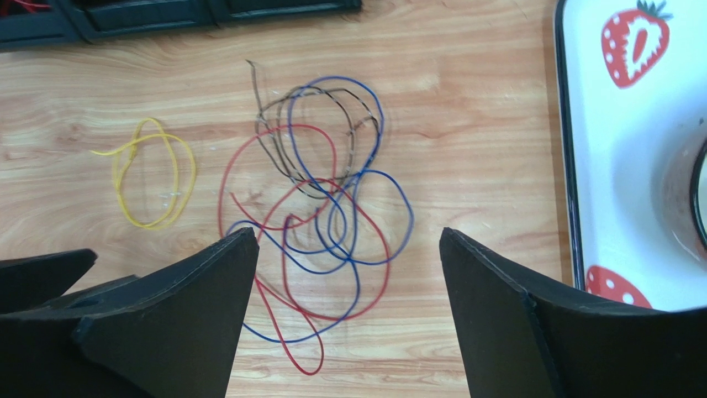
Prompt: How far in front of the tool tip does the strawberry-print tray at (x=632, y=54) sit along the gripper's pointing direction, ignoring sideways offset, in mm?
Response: Approximately 172 millimeters

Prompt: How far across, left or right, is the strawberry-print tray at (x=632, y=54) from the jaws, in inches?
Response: Right by 8.5 inches

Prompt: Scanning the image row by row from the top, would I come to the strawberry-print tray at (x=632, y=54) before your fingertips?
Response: Yes

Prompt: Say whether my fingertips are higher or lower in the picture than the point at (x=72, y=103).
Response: Lower

